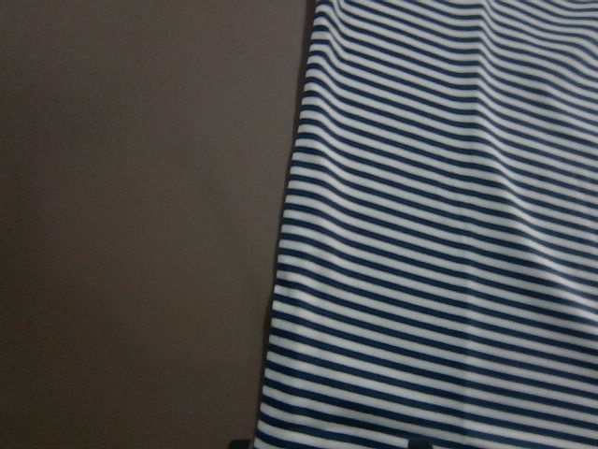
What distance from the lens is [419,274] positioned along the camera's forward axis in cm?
22.1

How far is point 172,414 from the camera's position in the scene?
0.586 ft

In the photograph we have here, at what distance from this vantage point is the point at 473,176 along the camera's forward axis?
247 mm

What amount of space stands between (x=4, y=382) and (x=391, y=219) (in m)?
0.185

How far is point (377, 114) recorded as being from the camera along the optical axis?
9.65 inches

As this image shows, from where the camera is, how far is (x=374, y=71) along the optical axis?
253 millimetres

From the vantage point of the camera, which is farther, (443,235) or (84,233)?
(443,235)

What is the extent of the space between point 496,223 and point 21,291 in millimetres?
232

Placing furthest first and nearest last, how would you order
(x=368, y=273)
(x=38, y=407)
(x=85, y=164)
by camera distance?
1. (x=368, y=273)
2. (x=85, y=164)
3. (x=38, y=407)

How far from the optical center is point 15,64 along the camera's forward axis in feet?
0.640

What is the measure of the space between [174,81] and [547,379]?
23.9cm

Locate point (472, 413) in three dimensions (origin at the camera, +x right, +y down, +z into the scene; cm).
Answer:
(8.3, 9.0, 20.9)

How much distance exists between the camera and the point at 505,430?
21.1 cm

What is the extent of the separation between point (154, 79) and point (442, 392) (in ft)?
0.665

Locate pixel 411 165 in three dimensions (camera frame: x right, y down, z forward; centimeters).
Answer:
(6.2, -3.4, 24.0)

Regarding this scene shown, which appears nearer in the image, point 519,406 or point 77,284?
point 77,284

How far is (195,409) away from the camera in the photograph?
0.595ft

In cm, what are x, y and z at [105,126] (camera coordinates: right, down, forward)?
(-8.8, -4.5, 19.7)

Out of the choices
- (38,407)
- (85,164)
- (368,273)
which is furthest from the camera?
(368,273)

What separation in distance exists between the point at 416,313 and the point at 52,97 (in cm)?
19.8

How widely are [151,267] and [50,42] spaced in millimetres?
115

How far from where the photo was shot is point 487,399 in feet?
0.698

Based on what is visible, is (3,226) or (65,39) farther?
(65,39)
